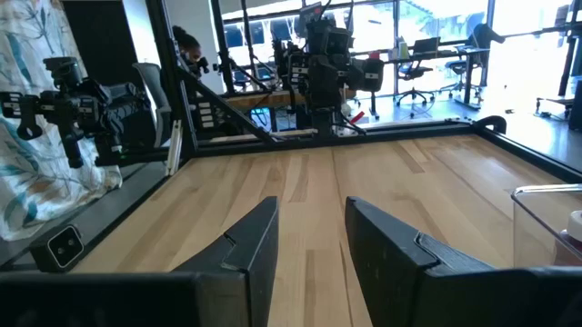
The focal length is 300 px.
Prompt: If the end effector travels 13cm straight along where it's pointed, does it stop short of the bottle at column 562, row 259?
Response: No.

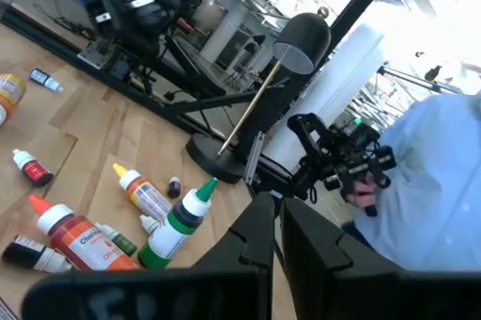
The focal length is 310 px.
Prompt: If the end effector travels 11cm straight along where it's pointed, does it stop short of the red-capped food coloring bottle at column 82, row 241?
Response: No.

